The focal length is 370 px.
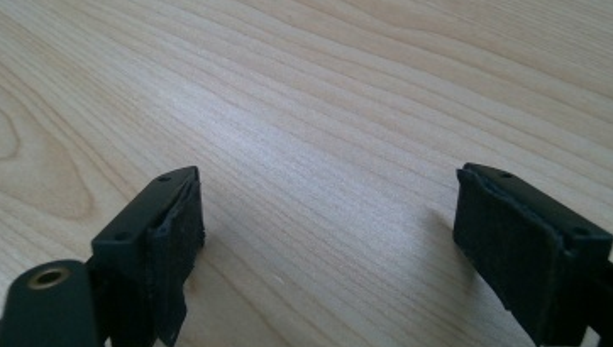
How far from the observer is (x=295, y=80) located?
0.512 ft

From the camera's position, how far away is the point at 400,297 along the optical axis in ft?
0.392

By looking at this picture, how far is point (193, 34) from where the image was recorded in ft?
0.546

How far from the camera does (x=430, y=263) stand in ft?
0.408

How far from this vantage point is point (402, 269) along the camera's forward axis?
12.3 centimetres

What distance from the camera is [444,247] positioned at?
127 millimetres

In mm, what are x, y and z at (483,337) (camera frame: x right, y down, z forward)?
(54, 50, 115)

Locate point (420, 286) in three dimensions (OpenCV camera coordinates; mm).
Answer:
(37, 37, 121)

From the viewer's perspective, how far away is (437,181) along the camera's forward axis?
0.449 feet

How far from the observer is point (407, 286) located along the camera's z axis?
0.121 meters

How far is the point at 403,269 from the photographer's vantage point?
0.404 feet
